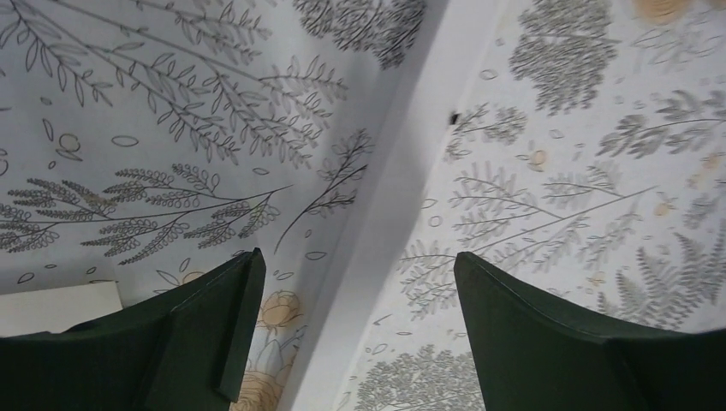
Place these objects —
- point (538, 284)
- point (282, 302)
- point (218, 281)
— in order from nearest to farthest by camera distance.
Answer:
point (218, 281) < point (282, 302) < point (538, 284)

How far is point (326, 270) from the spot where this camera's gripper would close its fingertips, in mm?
26

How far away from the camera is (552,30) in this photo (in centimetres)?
16.3

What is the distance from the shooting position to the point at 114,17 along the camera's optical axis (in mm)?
116

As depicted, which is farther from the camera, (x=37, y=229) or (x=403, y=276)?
(x=403, y=276)

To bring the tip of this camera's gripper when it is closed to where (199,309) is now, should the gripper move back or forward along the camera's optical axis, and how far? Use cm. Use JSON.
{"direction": "back", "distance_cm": 6.0}

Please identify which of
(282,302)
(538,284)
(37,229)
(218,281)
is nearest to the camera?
(218,281)

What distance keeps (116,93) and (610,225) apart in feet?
0.83

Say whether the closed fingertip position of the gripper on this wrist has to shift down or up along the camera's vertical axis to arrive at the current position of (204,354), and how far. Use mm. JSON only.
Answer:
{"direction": "down", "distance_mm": 17}

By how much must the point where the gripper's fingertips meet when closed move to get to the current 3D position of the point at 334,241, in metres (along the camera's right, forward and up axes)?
(-0.011, 0.016, 0.004)

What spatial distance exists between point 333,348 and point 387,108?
0.390 ft

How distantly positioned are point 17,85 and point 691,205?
339mm

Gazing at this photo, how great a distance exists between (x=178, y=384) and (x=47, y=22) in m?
0.12

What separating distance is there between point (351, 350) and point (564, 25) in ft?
0.60

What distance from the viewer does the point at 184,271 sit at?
149mm

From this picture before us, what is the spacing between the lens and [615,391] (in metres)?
0.06

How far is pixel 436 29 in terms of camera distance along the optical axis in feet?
0.48

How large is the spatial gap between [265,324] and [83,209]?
85mm

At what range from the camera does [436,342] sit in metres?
0.20

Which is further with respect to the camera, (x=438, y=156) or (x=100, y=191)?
(x=438, y=156)

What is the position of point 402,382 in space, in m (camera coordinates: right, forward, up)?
(0.021, 0.207, -0.097)

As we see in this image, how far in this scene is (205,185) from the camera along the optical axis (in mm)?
141

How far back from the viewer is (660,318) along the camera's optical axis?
10.36 inches

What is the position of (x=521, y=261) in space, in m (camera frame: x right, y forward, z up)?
(0.087, 0.203, -0.029)

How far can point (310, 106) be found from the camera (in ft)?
0.47

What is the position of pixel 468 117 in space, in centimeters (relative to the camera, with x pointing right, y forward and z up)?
(4.7, 16.5, 4.1)

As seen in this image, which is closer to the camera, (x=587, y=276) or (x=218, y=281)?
(x=218, y=281)
